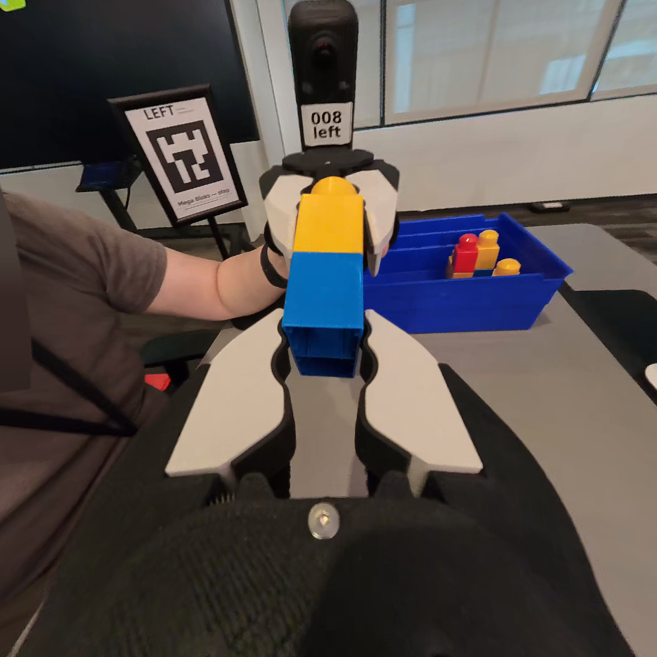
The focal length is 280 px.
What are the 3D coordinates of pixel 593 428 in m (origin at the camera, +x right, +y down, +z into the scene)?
(0.277, 0.105, 0.288)

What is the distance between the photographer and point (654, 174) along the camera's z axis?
2.306 m

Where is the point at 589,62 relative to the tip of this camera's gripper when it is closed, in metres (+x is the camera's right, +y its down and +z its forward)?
(1.907, -1.931, 1.865)

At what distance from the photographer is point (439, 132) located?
2324 mm

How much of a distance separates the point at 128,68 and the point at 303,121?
1.493 m

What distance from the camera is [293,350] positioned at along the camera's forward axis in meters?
0.123

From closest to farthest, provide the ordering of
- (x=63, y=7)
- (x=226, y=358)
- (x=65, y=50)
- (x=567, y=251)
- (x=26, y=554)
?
(x=226, y=358), (x=26, y=554), (x=567, y=251), (x=63, y=7), (x=65, y=50)

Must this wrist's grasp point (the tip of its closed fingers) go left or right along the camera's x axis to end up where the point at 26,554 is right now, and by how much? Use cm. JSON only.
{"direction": "left", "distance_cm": 27.9}

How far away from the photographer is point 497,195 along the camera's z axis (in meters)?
2.557

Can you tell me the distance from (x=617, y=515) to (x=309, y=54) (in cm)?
42.7

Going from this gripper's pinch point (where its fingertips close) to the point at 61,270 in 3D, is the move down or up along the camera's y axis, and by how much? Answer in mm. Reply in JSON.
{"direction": "up", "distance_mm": 58}

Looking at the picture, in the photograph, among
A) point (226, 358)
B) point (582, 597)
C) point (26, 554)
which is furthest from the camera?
point (26, 554)

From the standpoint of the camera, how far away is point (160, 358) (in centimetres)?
61.7

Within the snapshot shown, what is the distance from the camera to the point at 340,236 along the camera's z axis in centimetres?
12.5

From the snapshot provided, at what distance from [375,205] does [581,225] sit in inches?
29.05

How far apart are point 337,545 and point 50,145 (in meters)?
2.091

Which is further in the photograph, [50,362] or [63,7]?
[63,7]

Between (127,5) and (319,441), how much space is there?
163.8 cm

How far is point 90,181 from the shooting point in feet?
4.546

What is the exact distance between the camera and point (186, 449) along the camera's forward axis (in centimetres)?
6.7

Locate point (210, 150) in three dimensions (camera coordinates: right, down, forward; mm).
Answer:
(-339, -512, 794)

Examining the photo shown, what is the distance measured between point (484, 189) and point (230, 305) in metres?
2.902

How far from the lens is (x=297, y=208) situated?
155mm

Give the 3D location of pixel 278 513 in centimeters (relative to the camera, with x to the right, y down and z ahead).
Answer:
(-0.9, 3.4, 5.1)

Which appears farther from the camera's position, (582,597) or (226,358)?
(226,358)

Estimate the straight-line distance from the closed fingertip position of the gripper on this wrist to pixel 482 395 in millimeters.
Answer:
281

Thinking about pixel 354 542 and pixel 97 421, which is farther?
pixel 97 421
